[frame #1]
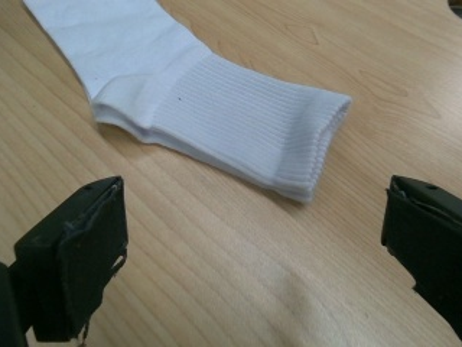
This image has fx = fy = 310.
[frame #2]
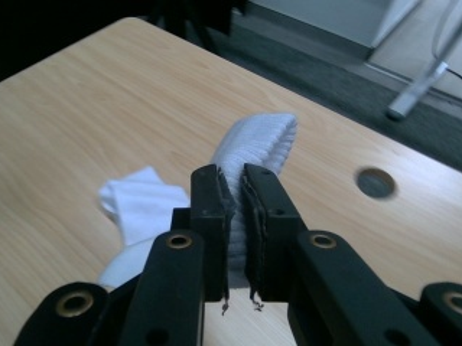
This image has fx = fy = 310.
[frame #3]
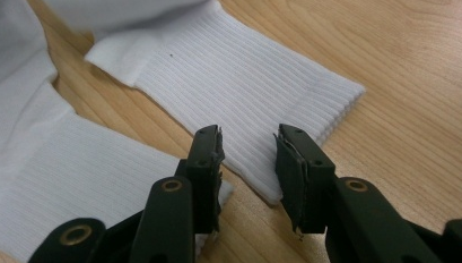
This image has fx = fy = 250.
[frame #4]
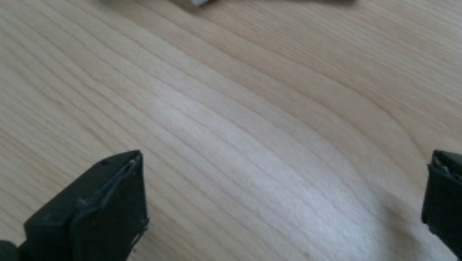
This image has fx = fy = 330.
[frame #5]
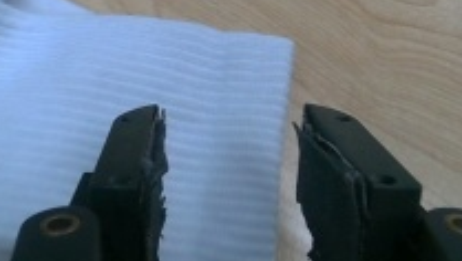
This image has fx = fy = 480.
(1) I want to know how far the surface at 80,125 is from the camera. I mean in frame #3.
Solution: Approximately 5.2 in
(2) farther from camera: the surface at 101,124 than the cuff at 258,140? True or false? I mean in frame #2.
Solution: True
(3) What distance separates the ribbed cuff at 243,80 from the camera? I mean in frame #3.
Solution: Approximately 5.4 in
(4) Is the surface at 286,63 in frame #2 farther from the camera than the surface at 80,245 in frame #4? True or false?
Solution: True
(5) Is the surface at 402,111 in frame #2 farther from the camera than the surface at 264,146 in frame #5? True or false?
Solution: True
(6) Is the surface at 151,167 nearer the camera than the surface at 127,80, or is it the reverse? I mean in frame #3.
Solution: The surface at 151,167
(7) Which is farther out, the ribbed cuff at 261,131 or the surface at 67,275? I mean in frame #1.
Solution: The ribbed cuff at 261,131
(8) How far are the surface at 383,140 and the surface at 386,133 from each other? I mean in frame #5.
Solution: Approximately 0.1 in
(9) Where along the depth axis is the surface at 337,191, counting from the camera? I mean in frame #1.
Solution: Approximately 7.1 in
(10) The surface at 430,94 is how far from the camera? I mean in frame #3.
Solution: Approximately 4.8 in
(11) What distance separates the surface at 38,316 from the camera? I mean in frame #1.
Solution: Approximately 2.6 in
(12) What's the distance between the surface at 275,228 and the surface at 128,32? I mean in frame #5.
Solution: Approximately 2.9 in
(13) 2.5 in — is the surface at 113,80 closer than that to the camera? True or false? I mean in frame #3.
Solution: False
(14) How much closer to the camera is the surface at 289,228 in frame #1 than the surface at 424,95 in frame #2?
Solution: 53.0 in
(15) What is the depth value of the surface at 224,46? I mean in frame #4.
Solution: Approximately 6.1 in
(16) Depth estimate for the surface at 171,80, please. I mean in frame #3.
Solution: Approximately 5.6 in
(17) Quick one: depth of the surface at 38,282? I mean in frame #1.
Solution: Approximately 2.5 in
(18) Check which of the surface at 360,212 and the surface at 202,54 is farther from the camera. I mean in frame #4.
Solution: The surface at 202,54
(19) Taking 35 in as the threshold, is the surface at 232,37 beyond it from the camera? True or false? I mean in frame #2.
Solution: True
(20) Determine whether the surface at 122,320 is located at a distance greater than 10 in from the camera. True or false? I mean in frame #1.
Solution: False
